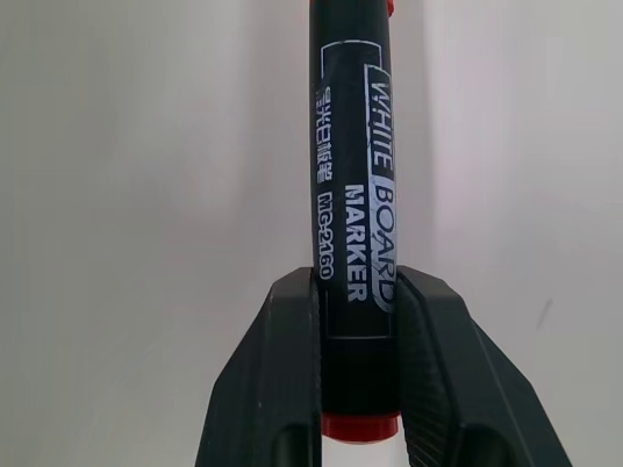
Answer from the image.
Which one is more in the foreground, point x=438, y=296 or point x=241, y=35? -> point x=438, y=296
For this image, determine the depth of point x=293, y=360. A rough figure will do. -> 6 centimeters
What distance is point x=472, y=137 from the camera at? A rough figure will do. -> 12 centimeters
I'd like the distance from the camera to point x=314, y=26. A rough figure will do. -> 10 centimeters
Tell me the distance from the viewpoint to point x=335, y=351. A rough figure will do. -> 8 centimeters
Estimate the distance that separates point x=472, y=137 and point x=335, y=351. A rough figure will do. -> 7 centimeters
